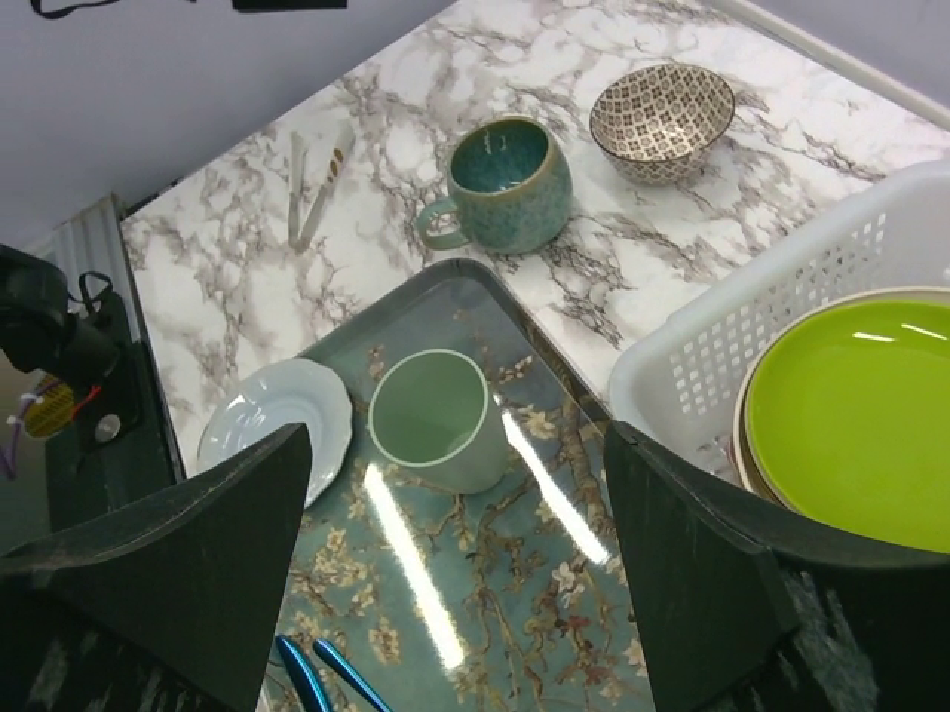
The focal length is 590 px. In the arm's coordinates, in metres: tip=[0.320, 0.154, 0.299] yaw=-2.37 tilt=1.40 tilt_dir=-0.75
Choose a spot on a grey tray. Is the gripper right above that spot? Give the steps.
Grey tray: pixel (477, 601)
Where the gripper would land: (579, 593)
Gap right in the image ≈ -0.070 m
Gap up in the image ≈ -0.002 m
Image right, in the arm's axes = (cos(yaw), sin(yaw)) = (cos(-2.37), sin(-2.37)) = (-0.717, -0.697)
Image up, in the arm's axes = (-sin(yaw), cos(yaw)) = (0.697, -0.717)
Move = gap right × image right + gap up × image up = -0.070 × (-0.717, -0.697) + (-0.002) × (0.697, -0.717) = (0.049, 0.050) m
Target = tip + move = (0.320, 0.154) + (0.049, 0.050) = (0.369, 0.204) m
Distance to move = √(0.049² + 0.050²) = 0.070 m
Lined up (within 0.02 m)? 0.070 ≥ 0.02, so no
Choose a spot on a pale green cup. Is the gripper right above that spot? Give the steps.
Pale green cup: pixel (437, 426)
Where the gripper would land: (579, 593)
Gap right in the image ≈ -0.089 m
Gap up in the image ≈ 0.115 m
Image right, in the arm's axes = (cos(yaw), sin(yaw)) = (cos(-2.37), sin(-2.37)) = (-0.717, -0.697)
Image up, in the arm's axes = (-sin(yaw), cos(yaw)) = (0.697, -0.717)
Move = gap right × image right + gap up × image up = -0.089 × (-0.717, -0.697) + 0.115 × (0.697, -0.717) = (0.144, -0.020) m
Target = tip + move = (0.320, 0.154) + (0.144, -0.020) = (0.464, 0.134) m
Distance to move = √(0.144² + (-0.020)²) = 0.145 m
Lined up (within 0.02 m)? 0.145 ≥ 0.02, so no
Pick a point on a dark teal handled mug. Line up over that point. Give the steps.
Dark teal handled mug: pixel (502, 169)
Where the gripper would land: (579, 593)
Gap right in the image ≈ -0.033 m
Gap up in the image ≈ 0.372 m
Image right, in the arm's axes = (cos(yaw), sin(yaw)) = (cos(-2.37), sin(-2.37)) = (-0.717, -0.697)
Image up, in the arm's axes = (-sin(yaw), cos(yaw)) = (0.697, -0.717)
Move = gap right × image right + gap up × image up = -0.033 × (-0.717, -0.697) + 0.372 × (0.697, -0.717) = (0.283, -0.244) m
Target = tip + move = (0.320, 0.154) + (0.283, -0.244) = (0.603, -0.090) m
Distance to move = √(0.283² + (-0.244)²) = 0.374 m
Lined up before the move (within 0.02 m)? 0.374 ≥ 0.02, so no
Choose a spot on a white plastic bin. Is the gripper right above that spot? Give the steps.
White plastic bin: pixel (885, 236)
Where the gripper would land: (579, 593)
Gap right in the image ≈ 0.220 m
Gap up in the image ≈ 0.190 m
Image right, in the arm's axes = (cos(yaw), sin(yaw)) = (cos(-2.37), sin(-2.37)) = (-0.717, -0.697)
Image up, in the arm's axes = (-sin(yaw), cos(yaw)) = (0.697, -0.717)
Move = gap right × image right + gap up × image up = 0.220 × (-0.717, -0.697) + 0.190 × (0.697, -0.717) = (-0.025, -0.290) m
Target = tip + move = (0.320, 0.154) + (-0.025, -0.290) = (0.295, -0.136) m
Distance to move = √((-0.025)² + (-0.290)²) = 0.291 m
Lined up (within 0.02 m)? 0.291 ≥ 0.02, so no
